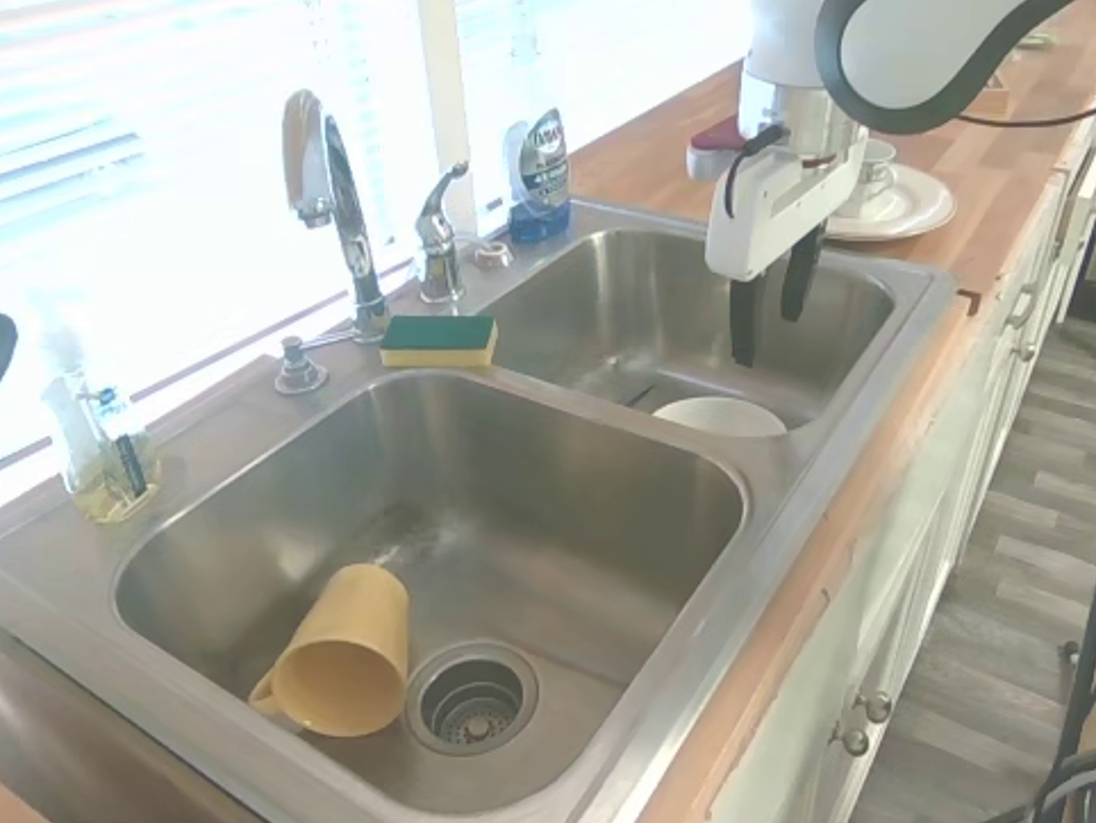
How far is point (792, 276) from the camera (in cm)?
76.9
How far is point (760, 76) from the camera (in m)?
0.617
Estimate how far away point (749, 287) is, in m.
0.679
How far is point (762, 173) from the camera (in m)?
0.606
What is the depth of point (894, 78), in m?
0.489
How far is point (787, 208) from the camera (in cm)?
65.3
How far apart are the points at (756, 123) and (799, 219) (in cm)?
8.4
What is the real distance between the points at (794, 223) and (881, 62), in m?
0.193
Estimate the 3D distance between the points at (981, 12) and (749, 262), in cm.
21.7
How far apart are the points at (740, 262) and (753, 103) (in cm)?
11.3
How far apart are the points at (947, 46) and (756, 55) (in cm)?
17.2
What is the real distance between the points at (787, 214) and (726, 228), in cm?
6.4
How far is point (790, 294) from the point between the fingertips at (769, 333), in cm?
4.4
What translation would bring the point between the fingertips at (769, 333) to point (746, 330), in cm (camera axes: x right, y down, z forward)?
-2.8, 0.1, -5.2
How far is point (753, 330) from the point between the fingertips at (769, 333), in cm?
6.1
